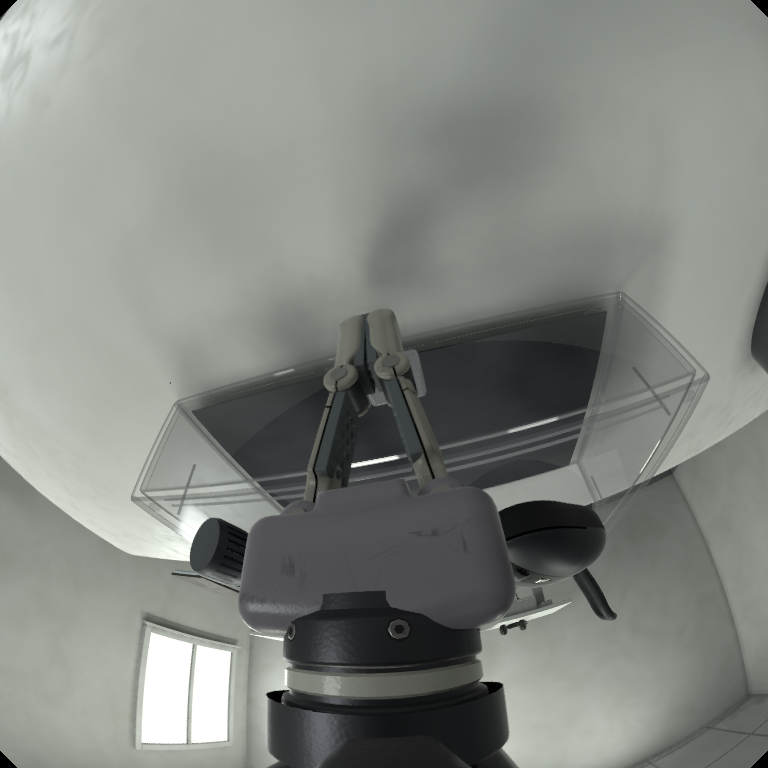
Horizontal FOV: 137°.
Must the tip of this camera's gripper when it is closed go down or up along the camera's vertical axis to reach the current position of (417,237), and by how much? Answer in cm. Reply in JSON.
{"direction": "up", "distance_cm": 5.4}

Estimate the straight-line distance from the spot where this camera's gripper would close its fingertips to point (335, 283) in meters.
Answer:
0.046

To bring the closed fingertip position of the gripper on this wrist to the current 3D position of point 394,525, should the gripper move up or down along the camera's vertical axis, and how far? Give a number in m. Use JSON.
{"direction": "down", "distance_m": 0.040}

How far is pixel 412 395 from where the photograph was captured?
0.306 ft

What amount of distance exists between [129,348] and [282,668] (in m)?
3.472

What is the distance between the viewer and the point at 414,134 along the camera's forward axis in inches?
4.18

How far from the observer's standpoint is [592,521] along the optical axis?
0.140 m

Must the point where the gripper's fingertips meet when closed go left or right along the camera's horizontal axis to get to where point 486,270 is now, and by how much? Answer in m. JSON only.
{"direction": "right", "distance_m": 0.057}

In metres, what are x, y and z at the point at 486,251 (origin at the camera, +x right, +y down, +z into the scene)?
(0.051, -0.065, 0.143)

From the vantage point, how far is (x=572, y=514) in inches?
5.33

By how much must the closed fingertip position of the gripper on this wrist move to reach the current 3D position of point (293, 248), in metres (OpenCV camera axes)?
(-0.038, -0.050, 0.010)

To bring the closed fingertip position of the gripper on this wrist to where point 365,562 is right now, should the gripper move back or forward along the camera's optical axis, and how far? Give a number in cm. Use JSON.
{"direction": "back", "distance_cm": 7.9}

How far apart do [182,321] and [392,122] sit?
15.1 centimetres

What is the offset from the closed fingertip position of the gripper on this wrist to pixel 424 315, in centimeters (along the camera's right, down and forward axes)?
(2.7, -2.2, 3.8)

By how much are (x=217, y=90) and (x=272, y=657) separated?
3683 mm

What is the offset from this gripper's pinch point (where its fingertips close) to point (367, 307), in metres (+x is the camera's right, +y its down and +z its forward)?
(-0.003, -0.025, 0.034)

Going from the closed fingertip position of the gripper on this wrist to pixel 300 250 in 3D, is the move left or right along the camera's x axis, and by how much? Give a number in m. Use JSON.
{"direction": "left", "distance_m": 0.034}

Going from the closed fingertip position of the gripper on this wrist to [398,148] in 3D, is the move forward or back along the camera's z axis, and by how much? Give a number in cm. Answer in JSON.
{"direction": "back", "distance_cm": 1.8}

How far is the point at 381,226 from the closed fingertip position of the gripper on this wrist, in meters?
0.058

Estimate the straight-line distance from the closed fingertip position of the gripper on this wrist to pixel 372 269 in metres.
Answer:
0.045
